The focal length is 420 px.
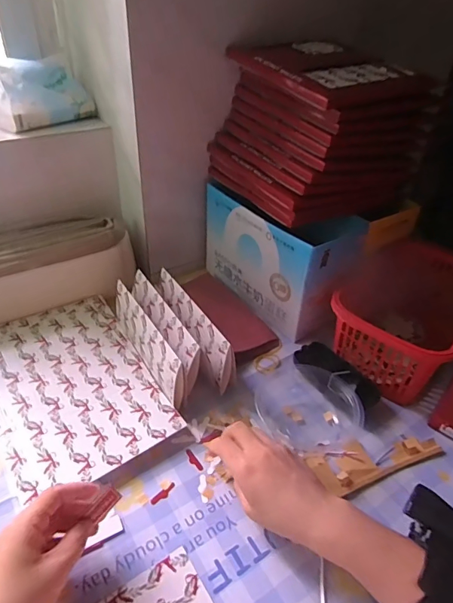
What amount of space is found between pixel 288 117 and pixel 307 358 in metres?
0.307

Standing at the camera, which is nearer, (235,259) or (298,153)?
(298,153)

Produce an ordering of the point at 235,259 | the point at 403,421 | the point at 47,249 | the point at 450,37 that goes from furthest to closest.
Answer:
1. the point at 450,37
2. the point at 235,259
3. the point at 47,249
4. the point at 403,421

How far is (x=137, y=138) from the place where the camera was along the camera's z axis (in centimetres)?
55.5

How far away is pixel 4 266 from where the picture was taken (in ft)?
1.778

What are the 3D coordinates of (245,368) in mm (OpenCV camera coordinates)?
(24, 88, 552)

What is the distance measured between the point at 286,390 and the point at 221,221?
267 mm

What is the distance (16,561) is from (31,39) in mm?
670

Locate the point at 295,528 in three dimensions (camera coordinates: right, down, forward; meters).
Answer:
(0.057, 0.189, 0.352)

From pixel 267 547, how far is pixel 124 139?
52.6cm

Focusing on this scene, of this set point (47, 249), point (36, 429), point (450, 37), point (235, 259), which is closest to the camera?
point (36, 429)

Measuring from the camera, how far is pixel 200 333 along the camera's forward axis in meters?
0.523

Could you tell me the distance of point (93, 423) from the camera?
465 mm

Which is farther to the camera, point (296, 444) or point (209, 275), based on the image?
point (209, 275)

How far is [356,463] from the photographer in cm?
45.6

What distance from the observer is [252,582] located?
0.370 m

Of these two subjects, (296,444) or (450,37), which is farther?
(450,37)

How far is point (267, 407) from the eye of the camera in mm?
512

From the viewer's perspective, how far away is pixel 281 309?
1.961ft

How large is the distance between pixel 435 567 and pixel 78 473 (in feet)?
1.066

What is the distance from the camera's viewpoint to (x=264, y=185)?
536 mm

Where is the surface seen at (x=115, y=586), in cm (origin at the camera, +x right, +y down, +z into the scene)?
(-9.5, 24.5, 36.3)

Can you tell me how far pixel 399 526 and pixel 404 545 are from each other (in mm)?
76
